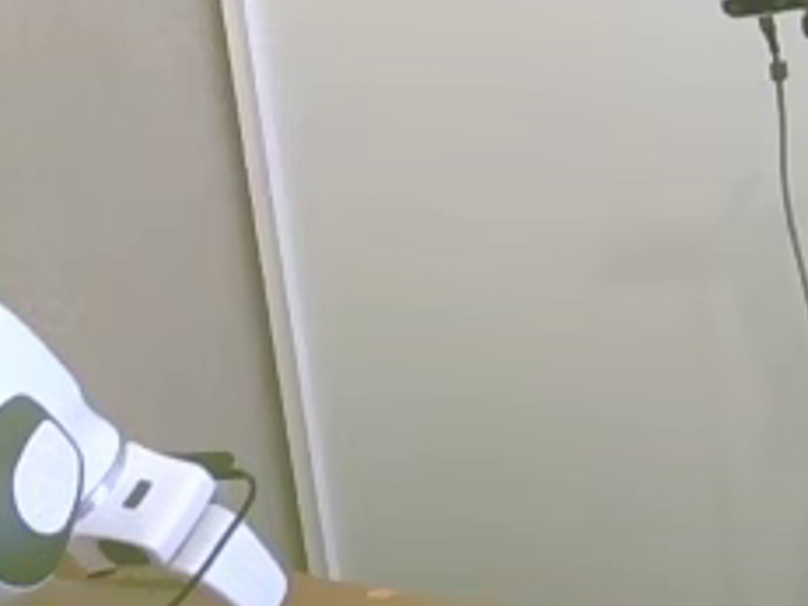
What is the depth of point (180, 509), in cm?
79.5
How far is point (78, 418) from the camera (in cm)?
79.3
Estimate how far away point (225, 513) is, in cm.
81.7
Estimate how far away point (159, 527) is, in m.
0.789
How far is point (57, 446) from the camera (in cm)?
73.9
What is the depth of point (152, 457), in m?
0.831
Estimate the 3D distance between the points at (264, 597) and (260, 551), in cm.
2.7
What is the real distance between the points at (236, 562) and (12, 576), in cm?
14.7
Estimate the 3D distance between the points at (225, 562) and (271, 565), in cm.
3.4
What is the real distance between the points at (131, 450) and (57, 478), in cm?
9.8
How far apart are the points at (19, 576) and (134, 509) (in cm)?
10.8
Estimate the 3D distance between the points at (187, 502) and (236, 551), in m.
0.042
